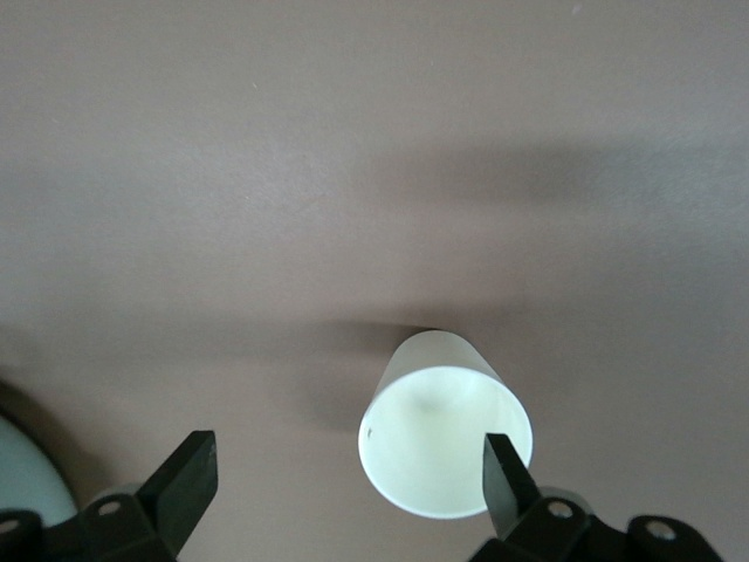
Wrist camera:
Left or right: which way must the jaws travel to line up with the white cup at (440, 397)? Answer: Right
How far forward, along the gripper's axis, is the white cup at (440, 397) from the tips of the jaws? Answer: 0.119 meters
